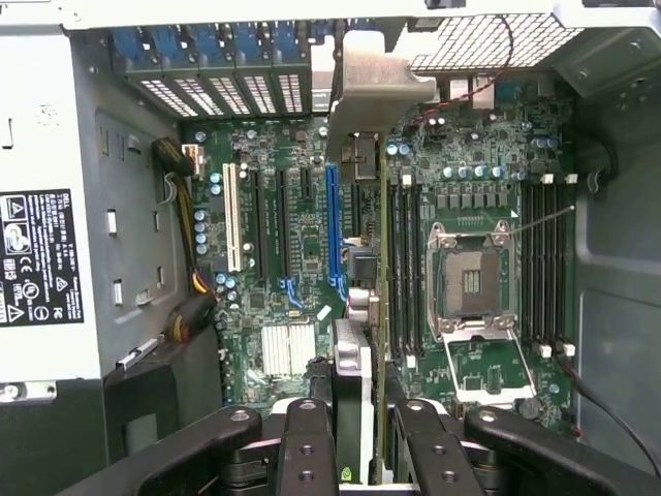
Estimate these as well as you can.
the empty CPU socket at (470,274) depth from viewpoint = 13.6 inches
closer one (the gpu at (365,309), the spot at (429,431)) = the spot at (429,431)
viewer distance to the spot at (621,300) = 11.8 inches
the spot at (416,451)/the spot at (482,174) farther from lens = the spot at (482,174)
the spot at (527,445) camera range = 3.5 inches
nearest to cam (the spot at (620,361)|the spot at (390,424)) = the spot at (390,424)
